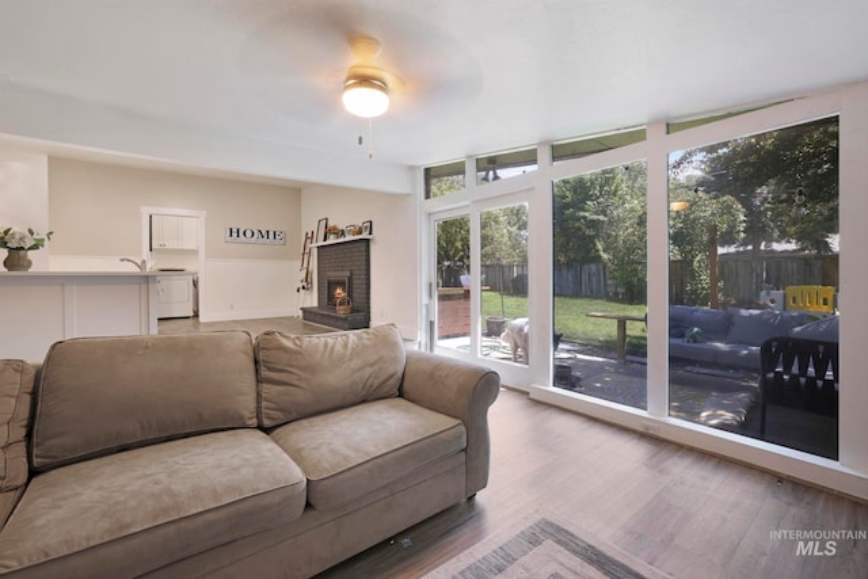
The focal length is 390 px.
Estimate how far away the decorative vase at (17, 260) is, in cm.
299.6
